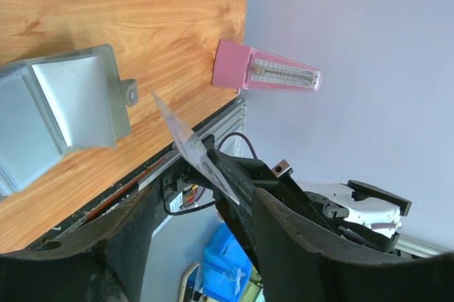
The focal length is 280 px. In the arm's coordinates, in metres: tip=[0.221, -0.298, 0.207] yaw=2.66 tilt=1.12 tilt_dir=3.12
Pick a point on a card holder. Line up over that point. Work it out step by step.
Card holder: at (39, 109)
Spot straight below the gripper: (1, 126)
Offset right in the picture ≈ 0.035 m
Offset up in the picture ≈ 0.005 m
Picture right, in the arm's axes = (cos(yaw), sin(yaw)) = (cos(2.66), sin(2.66)) = (-0.886, 0.463)
Picture up, in the arm's axes = (-sin(yaw), cos(yaw)) = (-0.463, -0.886)
Move = offset right × picture right + offset up × picture up = 0.035 × (-0.886, 0.463) + 0.005 × (-0.463, -0.886) = (-0.033, 0.012) m
Target = tip + move = (0.221, -0.298) + (-0.033, 0.012) = (0.188, -0.286) m
Distance to move = √((-0.033)² + 0.012²) = 0.035 m
Lined up before moving (within 0.02 m)? 0.035 ≥ 0.02, so no
